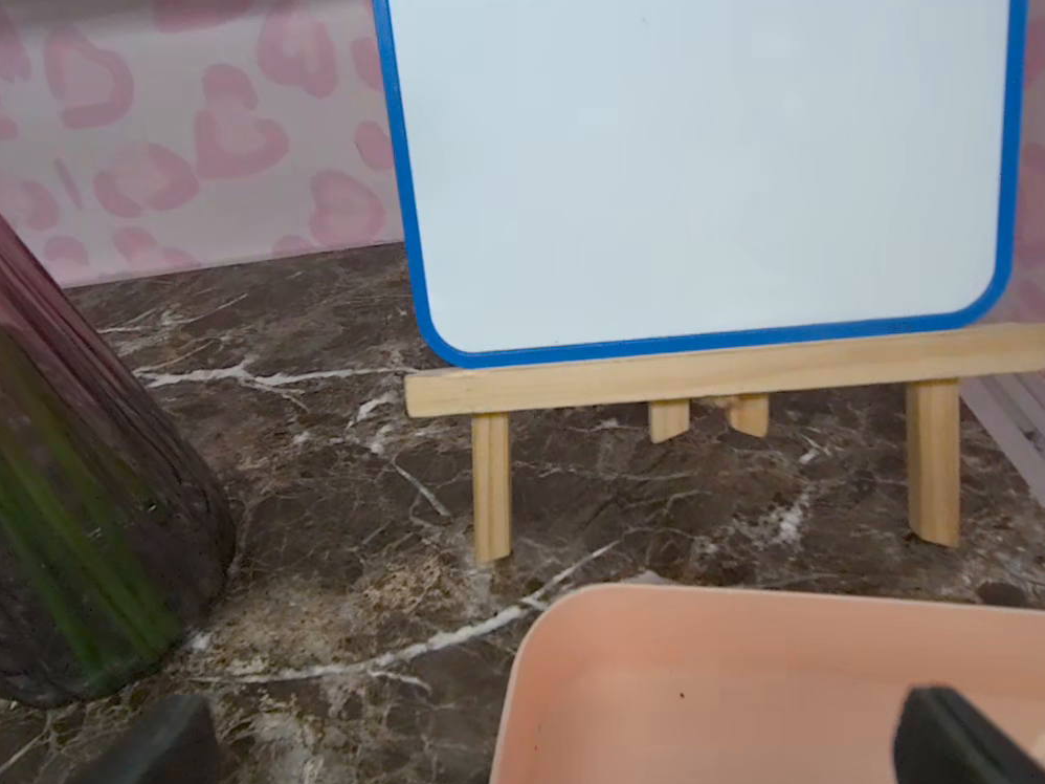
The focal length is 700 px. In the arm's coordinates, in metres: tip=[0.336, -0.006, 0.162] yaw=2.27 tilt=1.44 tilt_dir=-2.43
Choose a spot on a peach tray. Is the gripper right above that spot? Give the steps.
Peach tray: at (686, 748)
Going straight down, the gripper lands: below the image
Gap right in the image: about 0.031 m
Gap up in the image: about 0.072 m
Image right, in the arm's axes = (cos(yaw), sin(yaw)) = (cos(2.27), sin(2.27)) = (-0.644, 0.765)
Image up, in the arm's axes = (-sin(yaw), cos(yaw)) = (-0.765, -0.644)
Move = gap right * image right + gap up * image up = 0.031 * (-0.644, 0.765) + 0.072 * (-0.765, -0.644) = (-0.075, -0.023) m
New position = tip + move = (0.336, -0.006) + (-0.075, -0.023) = (0.261, -0.029) m
Distance to move = sqrt((-0.075)^2 + (-0.023)^2) = 0.078 m
Lined up (within 0.02 m)? 0.078 >= 0.02, so no
